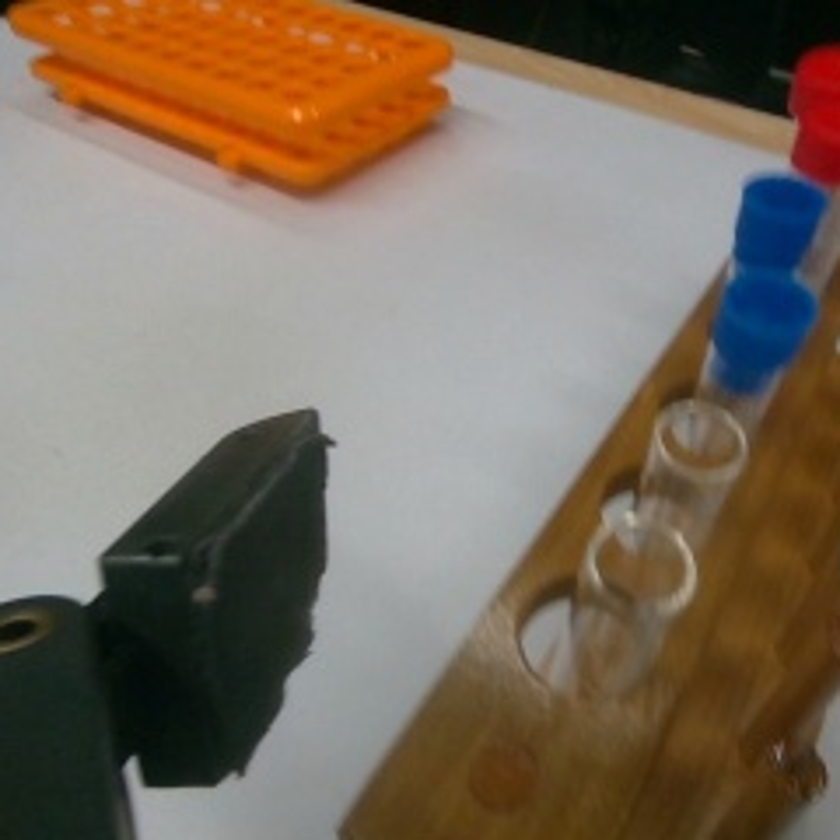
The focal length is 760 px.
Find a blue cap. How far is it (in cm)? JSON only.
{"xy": [782, 208], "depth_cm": 15.3}
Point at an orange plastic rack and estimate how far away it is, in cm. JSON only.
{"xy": [285, 82], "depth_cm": 37.6}
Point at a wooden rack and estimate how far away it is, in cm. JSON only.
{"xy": [456, 796], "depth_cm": 10.8}
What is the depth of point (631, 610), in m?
0.13
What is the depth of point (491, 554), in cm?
23.8
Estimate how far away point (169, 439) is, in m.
0.27
